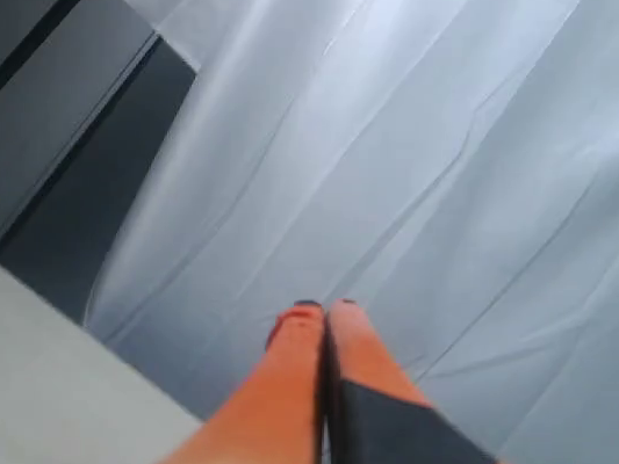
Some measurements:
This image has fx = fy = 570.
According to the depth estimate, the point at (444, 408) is 82.1 cm from the camera.
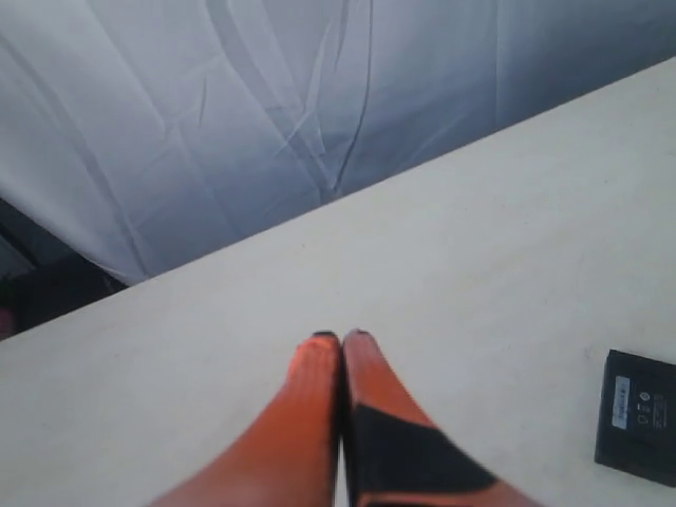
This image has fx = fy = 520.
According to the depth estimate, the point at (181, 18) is 50.8 cm from the camera.
